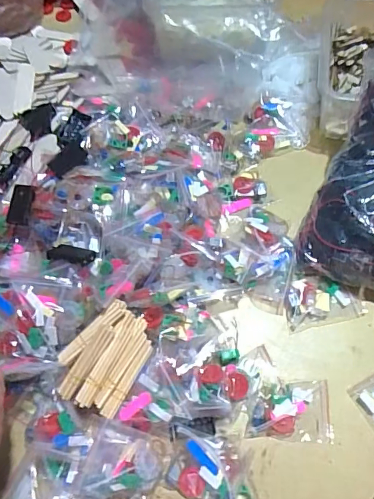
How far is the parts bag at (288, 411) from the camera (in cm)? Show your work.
Opposite edges: (245, 430), (332, 429)
Real span ~ 11.4 cm
Span in pixels = sqrt((332 - 245)**2 + (430 - 429)**2) = 87 px
Focal length ~ 430 px
Depth = focal length * real span / span in pixels = 430 * 11.4 / 87 = 56.3 cm
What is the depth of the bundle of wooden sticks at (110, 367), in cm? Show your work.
Opposite edges: (131, 311), (76, 407)
Real span ~ 13.9 cm
Span in pixels = sqrt((131 - 76)**2 + (407 - 311)**2) = 111 px
Depth = focal length * real span / span in pixels = 430 * 13.9 / 111 = 53.8 cm
